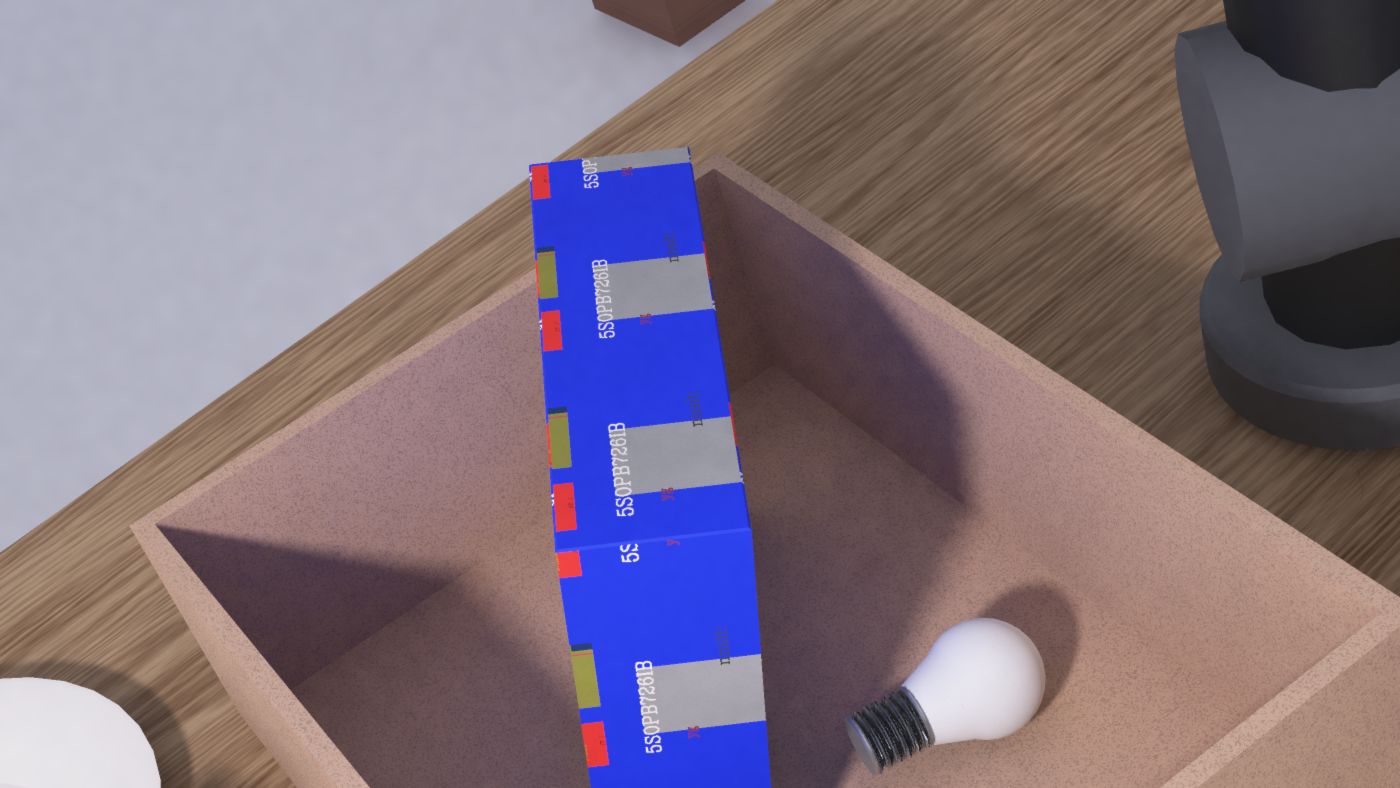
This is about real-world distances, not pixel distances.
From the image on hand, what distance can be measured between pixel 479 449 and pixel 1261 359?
33.5cm

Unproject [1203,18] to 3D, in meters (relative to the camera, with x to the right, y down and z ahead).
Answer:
(0.263, -0.196, 1.219)

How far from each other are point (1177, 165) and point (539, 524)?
358mm

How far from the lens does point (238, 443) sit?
1.160 metres

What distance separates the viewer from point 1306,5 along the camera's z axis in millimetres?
869

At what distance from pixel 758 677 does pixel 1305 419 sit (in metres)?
0.302

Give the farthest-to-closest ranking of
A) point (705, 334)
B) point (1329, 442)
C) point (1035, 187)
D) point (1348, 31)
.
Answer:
point (1035, 187) → point (1329, 442) → point (1348, 31) → point (705, 334)

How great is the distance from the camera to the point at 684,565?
0.749 meters

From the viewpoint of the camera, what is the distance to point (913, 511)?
1.004 m

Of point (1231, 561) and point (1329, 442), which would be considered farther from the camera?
point (1329, 442)

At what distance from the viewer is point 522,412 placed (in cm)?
102.3

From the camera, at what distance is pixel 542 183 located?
0.895 meters

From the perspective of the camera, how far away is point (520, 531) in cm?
105.4

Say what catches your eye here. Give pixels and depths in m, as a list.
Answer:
- box (646, 478): 0.763 m

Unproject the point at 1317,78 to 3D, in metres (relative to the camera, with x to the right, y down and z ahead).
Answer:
(0.234, -0.119, 0.884)

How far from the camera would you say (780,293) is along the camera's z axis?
104.0 cm

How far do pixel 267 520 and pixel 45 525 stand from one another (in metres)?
0.230

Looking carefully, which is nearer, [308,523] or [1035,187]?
[308,523]
